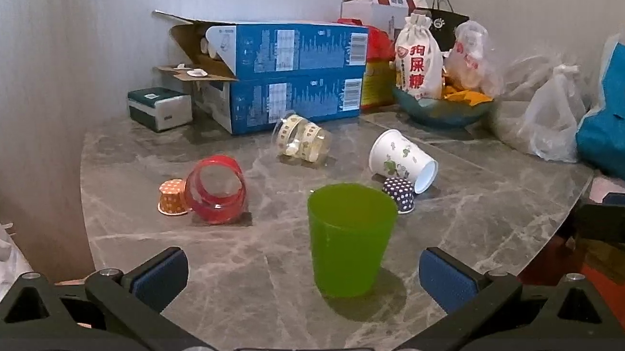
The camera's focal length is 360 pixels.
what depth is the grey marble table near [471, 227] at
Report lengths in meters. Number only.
0.392

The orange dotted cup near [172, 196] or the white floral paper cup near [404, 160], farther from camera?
white floral paper cup

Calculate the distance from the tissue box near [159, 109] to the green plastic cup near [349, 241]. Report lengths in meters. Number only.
0.513

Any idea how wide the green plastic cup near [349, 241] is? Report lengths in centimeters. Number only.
6.2

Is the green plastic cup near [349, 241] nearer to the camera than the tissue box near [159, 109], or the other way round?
green plastic cup

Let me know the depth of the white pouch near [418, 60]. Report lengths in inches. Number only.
26.6

